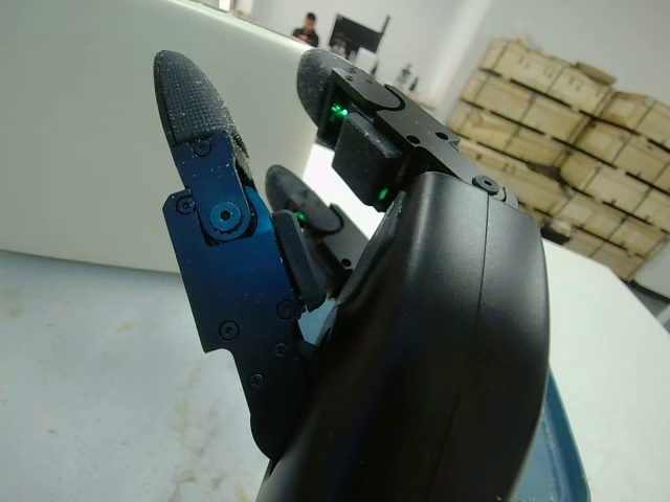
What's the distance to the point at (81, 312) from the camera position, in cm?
15.3
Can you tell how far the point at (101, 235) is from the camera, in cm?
16.6
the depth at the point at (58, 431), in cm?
11.4
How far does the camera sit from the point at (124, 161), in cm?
14.9
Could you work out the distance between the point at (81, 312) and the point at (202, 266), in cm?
12.9
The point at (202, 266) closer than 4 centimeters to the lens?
No.
